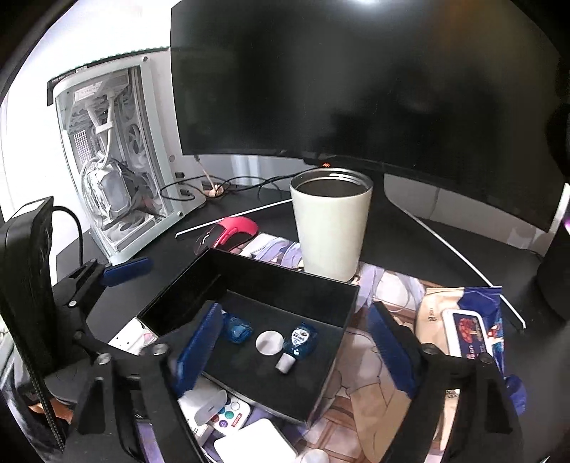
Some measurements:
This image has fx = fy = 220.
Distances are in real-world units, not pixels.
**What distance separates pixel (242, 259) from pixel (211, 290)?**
6.7 cm

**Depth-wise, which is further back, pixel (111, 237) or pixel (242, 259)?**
pixel (111, 237)

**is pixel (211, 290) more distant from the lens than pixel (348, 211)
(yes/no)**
yes

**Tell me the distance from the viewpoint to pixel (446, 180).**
18.4 cm

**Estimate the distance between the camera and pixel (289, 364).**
18.4 cm

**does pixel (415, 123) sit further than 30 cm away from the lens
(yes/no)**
no

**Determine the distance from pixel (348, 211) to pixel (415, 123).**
12.0 cm

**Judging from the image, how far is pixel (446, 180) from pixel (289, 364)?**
24.6 cm

